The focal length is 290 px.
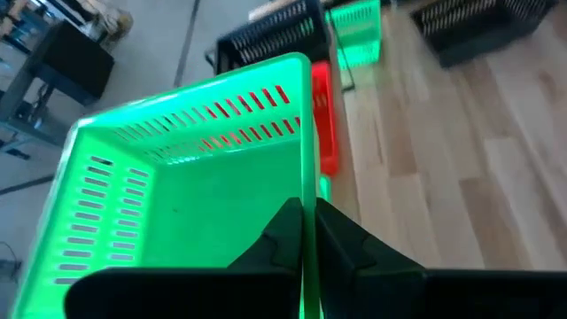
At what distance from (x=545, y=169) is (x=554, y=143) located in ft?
0.125

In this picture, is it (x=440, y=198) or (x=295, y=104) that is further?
(x=440, y=198)

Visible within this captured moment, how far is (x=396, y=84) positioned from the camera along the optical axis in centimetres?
48.7

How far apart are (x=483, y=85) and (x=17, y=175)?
12.405 feet

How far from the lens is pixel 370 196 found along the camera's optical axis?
0.421 m

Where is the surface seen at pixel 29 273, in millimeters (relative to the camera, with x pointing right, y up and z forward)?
(-131, -57, 146)

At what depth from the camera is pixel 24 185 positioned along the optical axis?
2634 mm

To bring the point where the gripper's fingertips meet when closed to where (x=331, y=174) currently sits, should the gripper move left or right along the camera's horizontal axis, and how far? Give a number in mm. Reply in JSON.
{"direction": "right", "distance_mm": 36}

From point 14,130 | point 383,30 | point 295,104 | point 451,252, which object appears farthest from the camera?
point 14,130

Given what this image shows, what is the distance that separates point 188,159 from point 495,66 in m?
0.466

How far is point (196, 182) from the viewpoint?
0.198 metres

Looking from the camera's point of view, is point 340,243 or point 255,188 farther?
point 255,188

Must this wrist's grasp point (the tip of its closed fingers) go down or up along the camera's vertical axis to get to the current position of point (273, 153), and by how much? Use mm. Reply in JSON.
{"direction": "up", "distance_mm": 24}

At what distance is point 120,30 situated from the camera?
3040mm

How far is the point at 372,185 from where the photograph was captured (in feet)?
1.398

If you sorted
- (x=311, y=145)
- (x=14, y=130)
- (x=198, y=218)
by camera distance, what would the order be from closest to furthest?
(x=311, y=145)
(x=198, y=218)
(x=14, y=130)

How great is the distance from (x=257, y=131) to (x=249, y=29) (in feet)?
1.178

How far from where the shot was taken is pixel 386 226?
0.392 metres

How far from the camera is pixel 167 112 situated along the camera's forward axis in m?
0.169

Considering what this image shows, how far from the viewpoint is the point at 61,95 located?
2729mm

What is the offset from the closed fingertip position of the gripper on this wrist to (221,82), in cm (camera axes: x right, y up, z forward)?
(-4.3, 6.0, 4.0)

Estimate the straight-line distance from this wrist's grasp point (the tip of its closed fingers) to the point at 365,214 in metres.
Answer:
0.325

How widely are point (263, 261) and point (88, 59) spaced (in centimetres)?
327.9

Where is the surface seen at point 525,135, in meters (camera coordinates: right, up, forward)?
(0.312, 0.035, 0.367)

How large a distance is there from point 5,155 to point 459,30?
167.78 inches

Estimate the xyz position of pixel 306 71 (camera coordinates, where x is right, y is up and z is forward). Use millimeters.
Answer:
(9, 40, 127)

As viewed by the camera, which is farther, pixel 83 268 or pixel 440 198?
pixel 440 198
